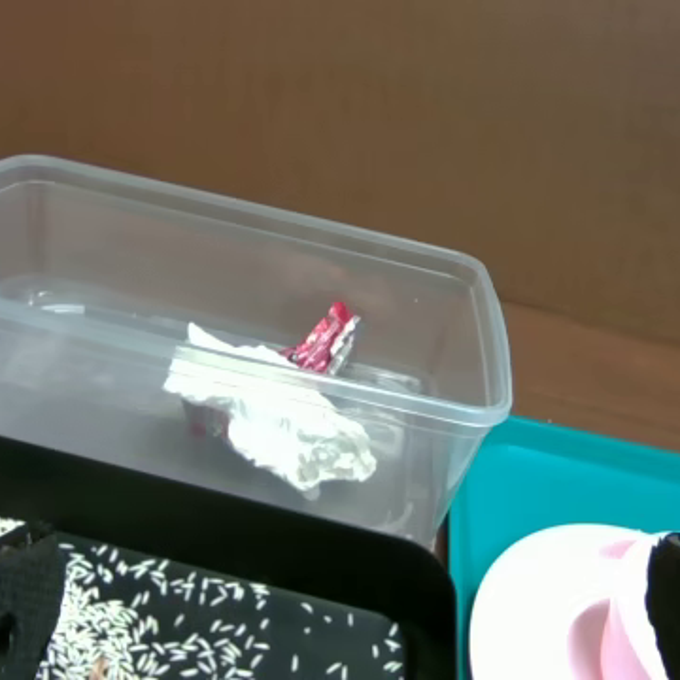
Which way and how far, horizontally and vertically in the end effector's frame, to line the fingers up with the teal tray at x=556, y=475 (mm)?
127 mm to the right, 178 mm down
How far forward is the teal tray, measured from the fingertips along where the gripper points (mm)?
245 mm
